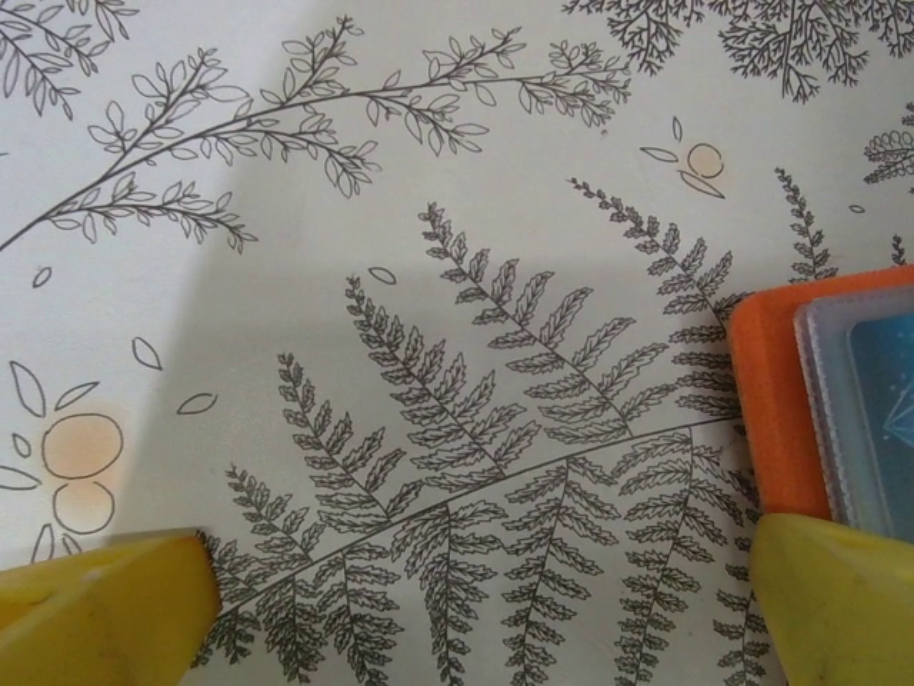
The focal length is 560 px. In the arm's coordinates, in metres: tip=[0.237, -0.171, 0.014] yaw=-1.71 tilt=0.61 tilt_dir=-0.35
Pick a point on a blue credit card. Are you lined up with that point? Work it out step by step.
Blue credit card: pixel (883, 342)
Going straight down, the gripper lands at: (469, 542)
Error right in the picture ≈ 0.069 m
Error up in the picture ≈ 0.033 m
Picture right, in the arm's axes = (cos(yaw), sin(yaw)) = (cos(-1.71), sin(-1.71)) = (-0.139, -0.990)
Picture up, in the arm's axes = (-sin(yaw), cos(yaw)) = (0.990, -0.139)
Move = error right × picture right + error up × picture up = 0.069 × (-0.139, -0.990) + 0.033 × (0.990, -0.139) = (0.023, -0.073) m
New position = tip + move = (0.237, -0.171) + (0.023, -0.073) = (0.260, -0.244) m
Length of the move = √(0.023² + (-0.073)²) = 0.077 m
Lined up (within 0.02 m)? 0.077 ≥ 0.02, so no
